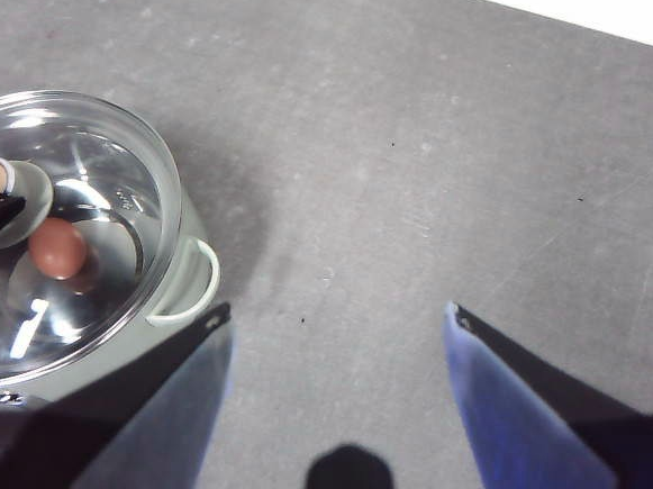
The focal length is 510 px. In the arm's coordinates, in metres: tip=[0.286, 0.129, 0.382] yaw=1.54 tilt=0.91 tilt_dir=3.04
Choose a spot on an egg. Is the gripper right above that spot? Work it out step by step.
Egg: pixel (61, 248)
Spot straight below the gripper: (299, 455)
Gap right in the image: about -0.209 m
Gap up in the image: about 0.146 m
Image right, in the arm's axes = (cos(yaw), sin(yaw)) = (cos(1.54), sin(1.54)) = (0.031, 1.000)
Image up, in the arm's axes = (-sin(yaw), cos(yaw)) = (-1.000, 0.031)
Move = gap right * image right + gap up * image up = -0.209 * (0.031, 1.000) + 0.146 * (-1.000, 0.031) = (-0.152, -0.204) m
New position = tip + move = (0.286, 0.129) + (-0.152, -0.204) = (0.134, -0.075) m
Length of the move = sqrt((-0.152)^2 + (-0.204)^2) = 0.254 m
Lined up (within 0.02 m)? 0.254 >= 0.02, so no
